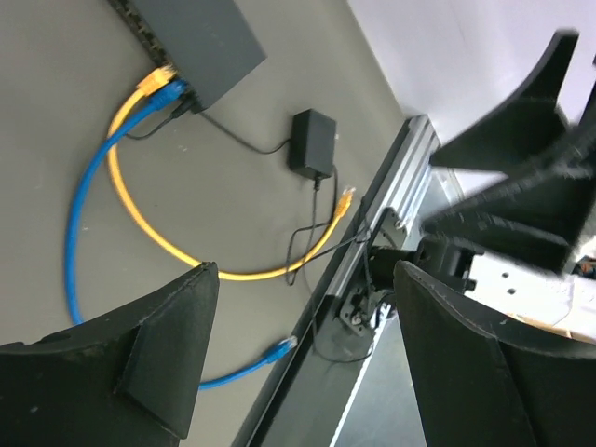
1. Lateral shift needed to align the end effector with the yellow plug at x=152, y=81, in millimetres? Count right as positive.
-128
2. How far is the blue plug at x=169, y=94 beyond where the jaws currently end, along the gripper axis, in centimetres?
20.1
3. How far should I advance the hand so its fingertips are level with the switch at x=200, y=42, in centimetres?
24.9
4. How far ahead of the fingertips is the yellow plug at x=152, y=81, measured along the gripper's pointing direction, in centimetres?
20.1
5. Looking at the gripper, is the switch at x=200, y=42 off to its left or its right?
left
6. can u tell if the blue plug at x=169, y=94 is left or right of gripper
left
